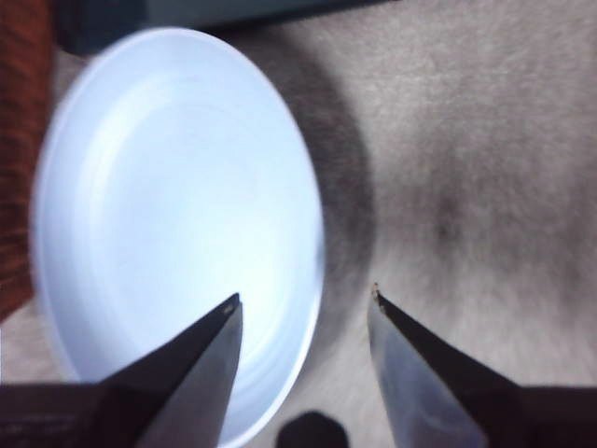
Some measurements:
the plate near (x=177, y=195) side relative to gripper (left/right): Left.
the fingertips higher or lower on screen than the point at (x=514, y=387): Higher.
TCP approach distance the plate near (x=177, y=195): 10.8 cm.
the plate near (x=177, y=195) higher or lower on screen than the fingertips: Higher.
